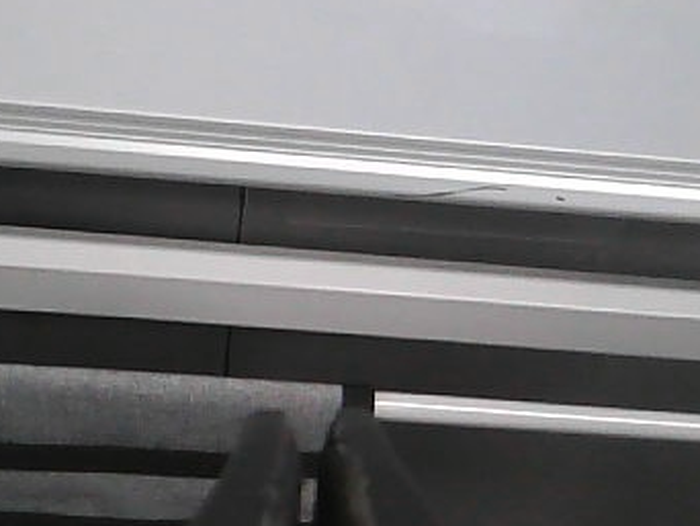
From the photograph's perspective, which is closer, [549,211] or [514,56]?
[514,56]

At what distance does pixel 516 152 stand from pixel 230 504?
0.703ft

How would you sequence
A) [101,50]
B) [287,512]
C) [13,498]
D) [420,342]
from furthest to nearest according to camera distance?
[13,498] → [420,342] → [101,50] → [287,512]

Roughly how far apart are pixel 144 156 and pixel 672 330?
0.571 feet

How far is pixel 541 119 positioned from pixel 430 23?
4.4cm

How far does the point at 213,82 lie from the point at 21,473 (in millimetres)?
173

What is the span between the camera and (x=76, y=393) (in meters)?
0.342

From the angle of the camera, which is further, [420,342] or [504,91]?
[420,342]

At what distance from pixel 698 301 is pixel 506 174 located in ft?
0.271

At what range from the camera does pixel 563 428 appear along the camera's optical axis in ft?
1.189

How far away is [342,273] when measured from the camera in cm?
31.7

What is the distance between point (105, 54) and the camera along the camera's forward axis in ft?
0.873

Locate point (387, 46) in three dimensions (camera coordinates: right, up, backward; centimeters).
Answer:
(1.0, 5.8, -26.8)

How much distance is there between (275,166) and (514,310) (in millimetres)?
92

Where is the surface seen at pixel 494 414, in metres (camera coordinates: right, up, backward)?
(0.050, -0.052, -0.358)

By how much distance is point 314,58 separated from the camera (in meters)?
0.269

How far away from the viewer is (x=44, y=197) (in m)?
0.300

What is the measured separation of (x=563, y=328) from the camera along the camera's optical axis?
32.6cm

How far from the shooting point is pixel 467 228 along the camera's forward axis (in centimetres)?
31.1

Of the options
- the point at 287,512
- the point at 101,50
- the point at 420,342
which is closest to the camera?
the point at 287,512

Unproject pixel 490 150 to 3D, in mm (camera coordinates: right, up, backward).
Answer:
(40, 32, -289)

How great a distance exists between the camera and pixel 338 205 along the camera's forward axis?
30.3cm

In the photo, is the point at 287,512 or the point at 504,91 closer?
the point at 287,512
